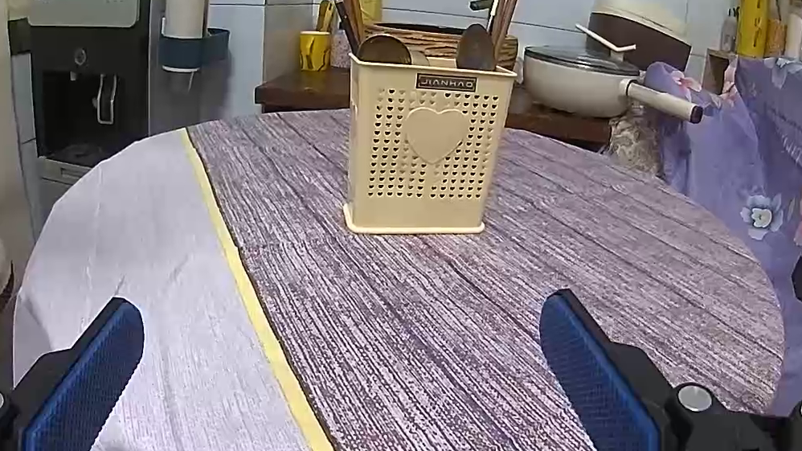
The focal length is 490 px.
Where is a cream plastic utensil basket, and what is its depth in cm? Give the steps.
Location: (425, 137)
Edge pixels: (349, 143), (498, 149)
Size in the image = sqrt((498 - 349)^2 + (149 - 143)^2) = 149 px
True size ≈ 13.4 cm
Distance from the camera = focal length * true size / size in the image = 490 * 13.4 / 149 = 44.1 cm
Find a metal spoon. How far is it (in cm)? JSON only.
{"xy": [474, 53], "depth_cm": 43.6}
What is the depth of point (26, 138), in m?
0.973
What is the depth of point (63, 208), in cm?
42.8
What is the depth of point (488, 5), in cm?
124.7
